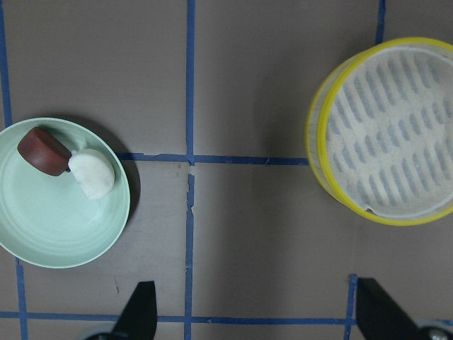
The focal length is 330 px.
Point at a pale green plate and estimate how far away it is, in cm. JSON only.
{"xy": [52, 227], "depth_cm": 45.9}
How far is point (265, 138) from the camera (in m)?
0.449
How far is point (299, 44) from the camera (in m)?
0.429
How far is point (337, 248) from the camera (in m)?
0.477
